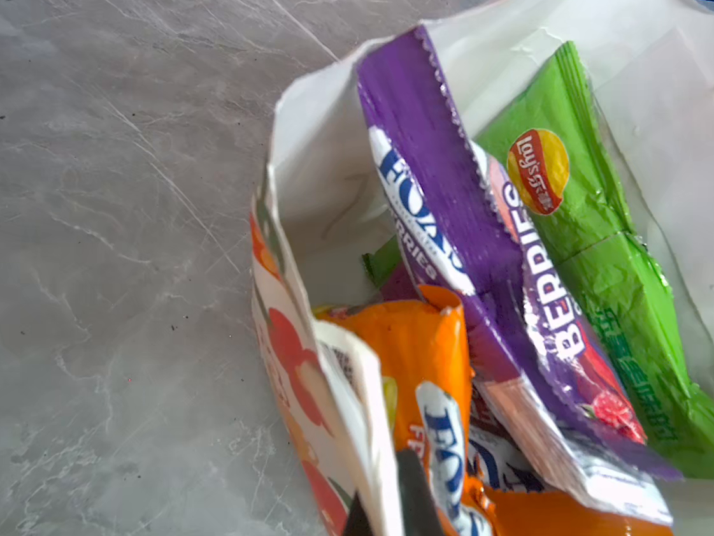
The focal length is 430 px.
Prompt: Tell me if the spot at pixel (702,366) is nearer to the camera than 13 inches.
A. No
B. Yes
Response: B. Yes

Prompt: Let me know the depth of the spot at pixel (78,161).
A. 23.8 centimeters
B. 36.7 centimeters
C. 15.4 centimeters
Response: B. 36.7 centimeters

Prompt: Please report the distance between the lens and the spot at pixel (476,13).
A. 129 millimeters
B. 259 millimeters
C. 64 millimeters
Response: A. 129 millimeters

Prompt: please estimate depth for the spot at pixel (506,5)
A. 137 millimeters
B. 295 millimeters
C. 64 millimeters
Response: A. 137 millimeters

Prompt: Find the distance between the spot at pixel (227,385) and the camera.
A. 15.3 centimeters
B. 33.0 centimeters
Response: B. 33.0 centimeters

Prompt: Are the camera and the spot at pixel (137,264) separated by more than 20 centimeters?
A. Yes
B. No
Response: A. Yes

